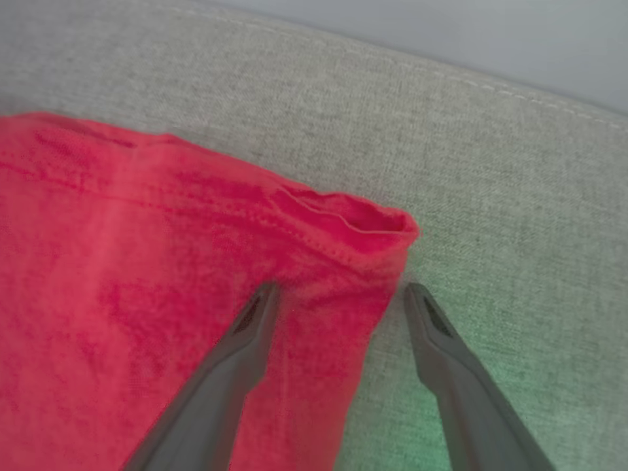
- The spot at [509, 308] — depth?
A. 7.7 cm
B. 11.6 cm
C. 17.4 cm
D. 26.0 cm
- B
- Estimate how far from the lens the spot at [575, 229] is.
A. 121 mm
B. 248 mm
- A
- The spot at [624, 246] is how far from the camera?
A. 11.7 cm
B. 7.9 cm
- A
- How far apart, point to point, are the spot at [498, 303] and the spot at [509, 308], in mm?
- 5 mm
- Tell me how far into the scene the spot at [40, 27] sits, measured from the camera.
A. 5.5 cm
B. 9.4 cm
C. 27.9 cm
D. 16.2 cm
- D
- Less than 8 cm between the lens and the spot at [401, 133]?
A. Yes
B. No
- B
